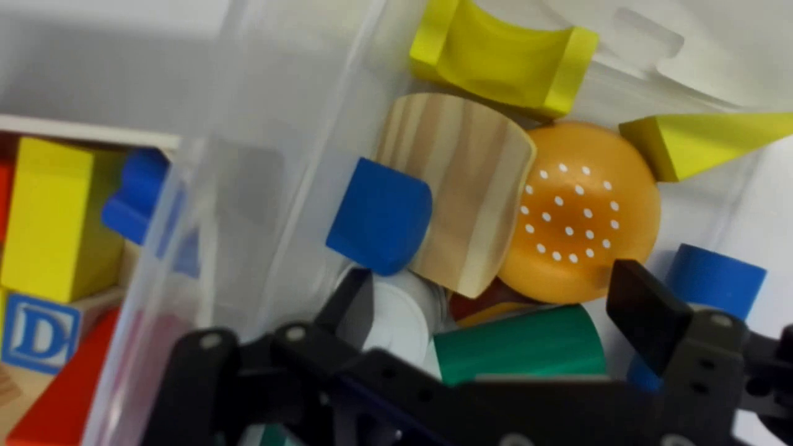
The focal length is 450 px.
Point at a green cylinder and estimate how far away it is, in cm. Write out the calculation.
Location: (541, 344)
Edge pixels: (436, 350), (599, 339)
Apparent size = sqrt((599 - 436)^2 + (350 - 339)^2) = 163 px
Actual size: about 5.9 cm
Depth = focal length * actual size / apparent size = 450 * 5.9 / 163 = 16.3 cm
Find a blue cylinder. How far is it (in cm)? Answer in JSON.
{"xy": [714, 280], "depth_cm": 17.1}
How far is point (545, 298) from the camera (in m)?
0.174
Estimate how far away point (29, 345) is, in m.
0.180
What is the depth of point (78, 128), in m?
0.149
